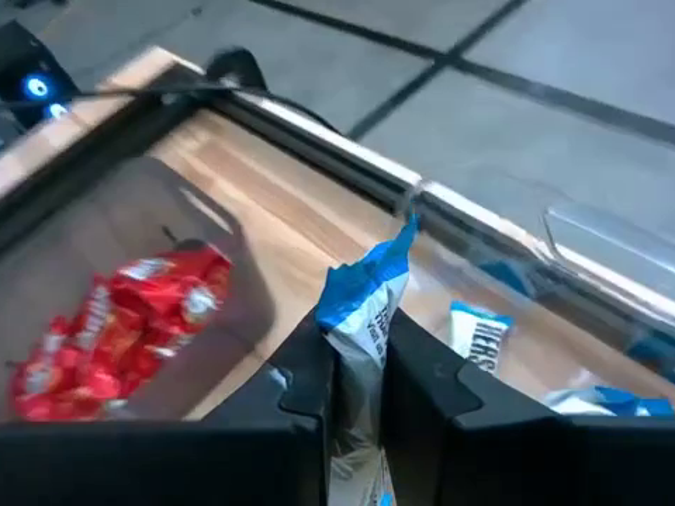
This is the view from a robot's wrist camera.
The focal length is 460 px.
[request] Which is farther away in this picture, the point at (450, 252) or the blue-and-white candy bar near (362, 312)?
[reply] The point at (450, 252)
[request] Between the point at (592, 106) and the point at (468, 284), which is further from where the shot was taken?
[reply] The point at (592, 106)
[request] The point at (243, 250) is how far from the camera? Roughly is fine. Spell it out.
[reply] Thirty-four centimetres
